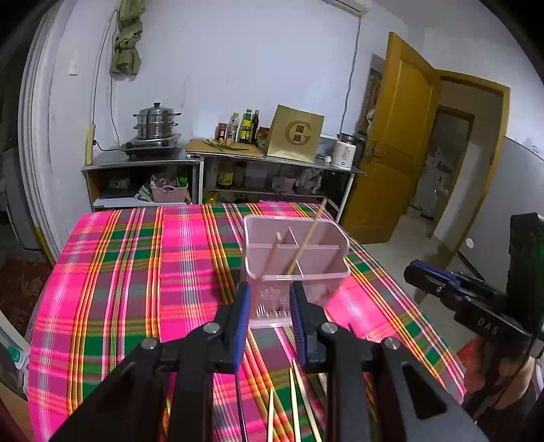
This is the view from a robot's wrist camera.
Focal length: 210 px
Out of the surface at [415, 293] and the surface at [145, 110], closest to the camera is the surface at [145, 110].
In camera coordinates, the surface at [236, 69] has a depth of 112.7 cm.
In camera coordinates, the surface at [425, 144] has a depth of 145.6 cm.
Compared with the surface at [380, 368], the surface at [263, 266] is farther from the lens by 23.2 cm.
